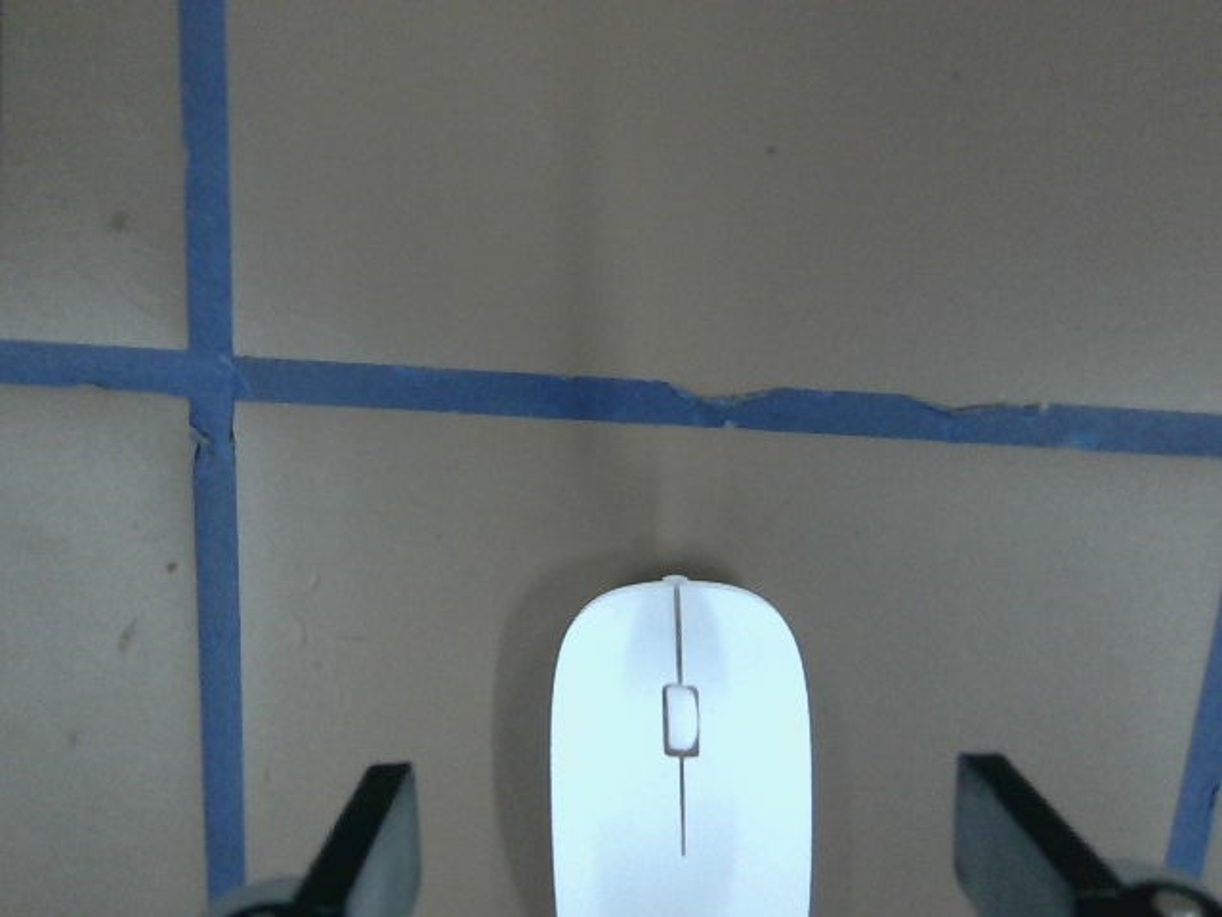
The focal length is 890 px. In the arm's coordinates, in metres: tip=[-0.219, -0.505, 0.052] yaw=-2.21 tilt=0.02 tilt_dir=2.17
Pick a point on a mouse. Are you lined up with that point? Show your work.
Mouse: at (680, 711)
Going straight down, the gripper lands at: (672, 713)
Gap right in the image ≈ 0.002 m
Gap up in the image ≈ 0.000 m
Image right, in the arm's axes = (cos(yaw), sin(yaw)) = (cos(-2.21), sin(-2.21)) = (-0.597, -0.803)
Image up, in the arm's axes = (-sin(yaw), cos(yaw)) = (0.803, -0.597)
Move = gap right × image right + gap up × image up = 0.002 × (-0.597, -0.803) + 0.000 × (0.803, -0.597) = (-0.001, -0.002) m
New position = tip + move = (-0.219, -0.505) + (-0.001, -0.002) = (-0.220, -0.507) m
Distance to move = √((-0.001)² + (-0.002)²) = 0.002 m
Lined up (within 0.02 m)? 0.002 < 0.02, so yes
